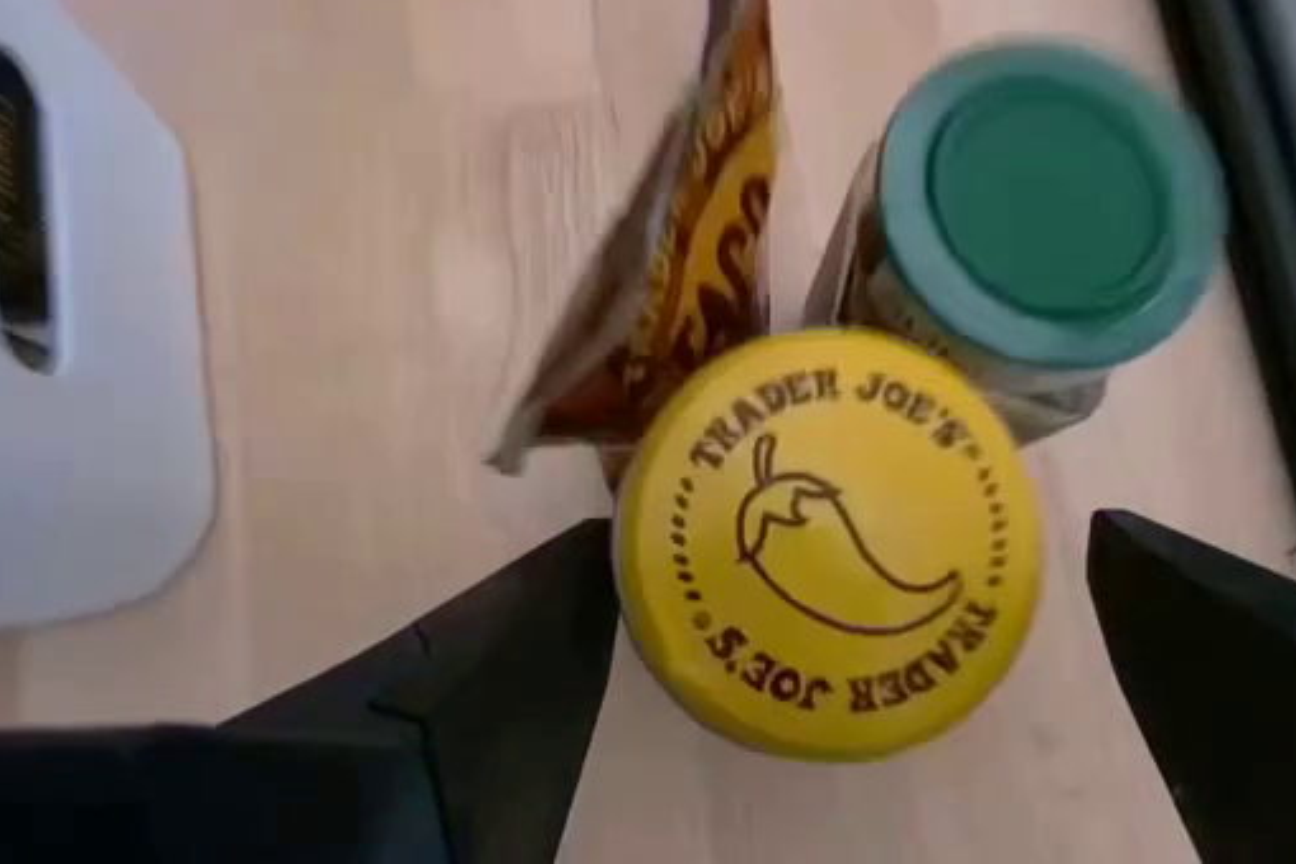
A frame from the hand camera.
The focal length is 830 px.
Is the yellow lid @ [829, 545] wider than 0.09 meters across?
No
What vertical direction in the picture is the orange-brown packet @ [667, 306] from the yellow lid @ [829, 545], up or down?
Up
